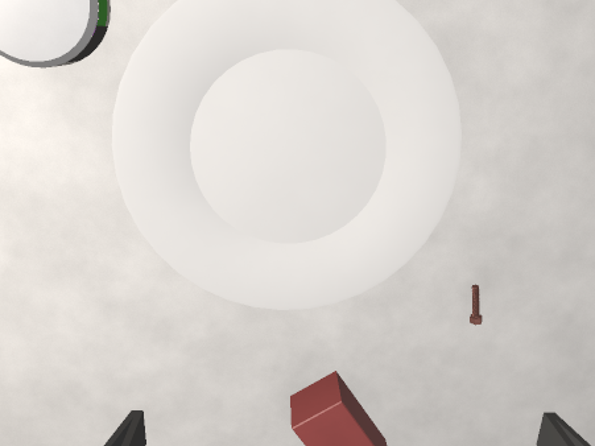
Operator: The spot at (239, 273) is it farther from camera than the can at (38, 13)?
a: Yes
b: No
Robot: a
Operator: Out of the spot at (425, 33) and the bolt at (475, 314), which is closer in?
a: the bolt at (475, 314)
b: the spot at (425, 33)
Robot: b
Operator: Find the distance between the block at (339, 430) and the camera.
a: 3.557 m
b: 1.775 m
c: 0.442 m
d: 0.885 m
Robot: c
